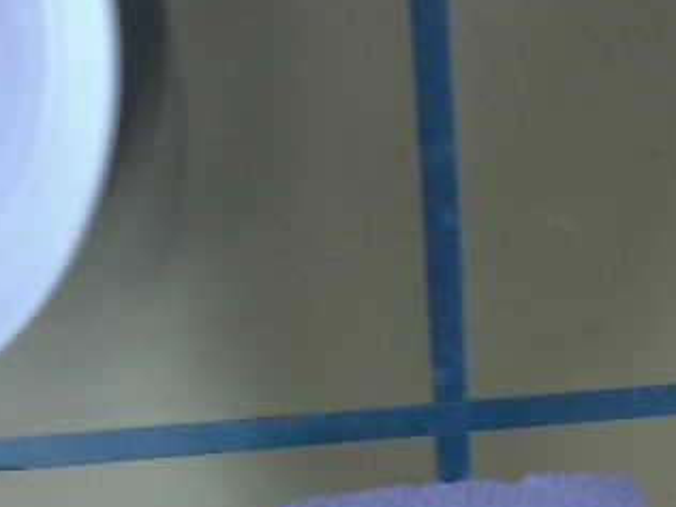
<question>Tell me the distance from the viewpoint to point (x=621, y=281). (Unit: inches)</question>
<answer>10.6 inches.</answer>
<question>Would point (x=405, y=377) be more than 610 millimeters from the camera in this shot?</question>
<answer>No.</answer>
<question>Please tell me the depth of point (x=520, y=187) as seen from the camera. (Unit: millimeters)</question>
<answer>263 millimeters.</answer>
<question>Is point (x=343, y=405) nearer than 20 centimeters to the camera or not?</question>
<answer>No.</answer>
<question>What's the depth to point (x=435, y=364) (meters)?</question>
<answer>0.275 meters.</answer>
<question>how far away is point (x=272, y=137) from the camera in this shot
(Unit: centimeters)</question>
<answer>25.9 centimeters.</answer>
